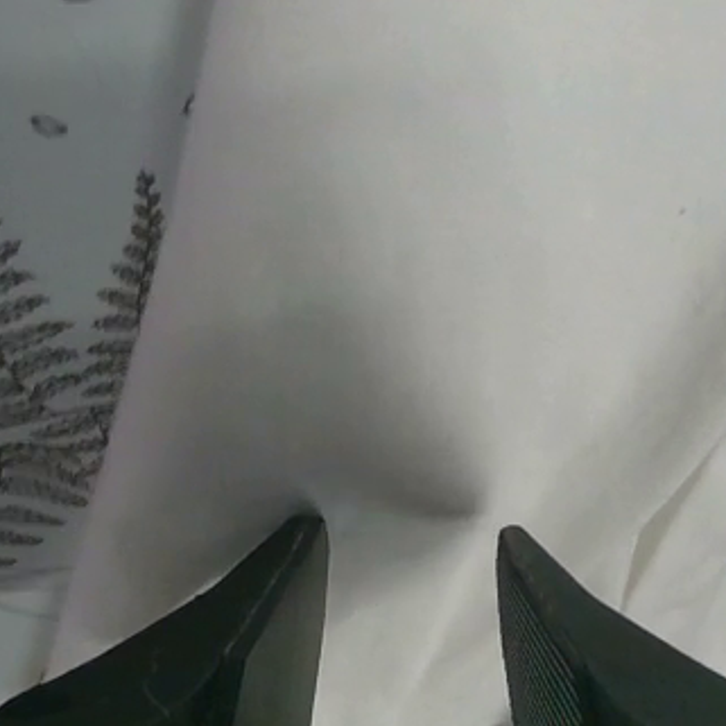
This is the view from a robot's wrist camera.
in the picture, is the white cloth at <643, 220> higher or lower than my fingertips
Higher
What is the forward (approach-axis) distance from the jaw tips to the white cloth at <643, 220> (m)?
0.022 metres
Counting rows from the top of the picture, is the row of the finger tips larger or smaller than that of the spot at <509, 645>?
Smaller
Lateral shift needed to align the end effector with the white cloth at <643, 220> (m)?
Right: 0.034 metres
